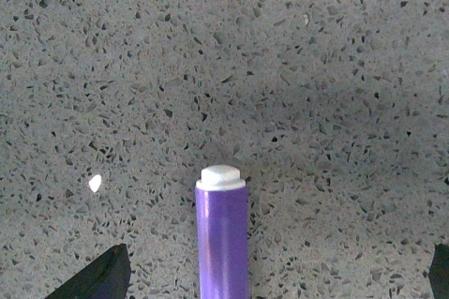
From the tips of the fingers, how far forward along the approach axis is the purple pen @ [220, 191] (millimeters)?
18 mm
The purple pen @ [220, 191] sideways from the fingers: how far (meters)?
0.015 m to the left
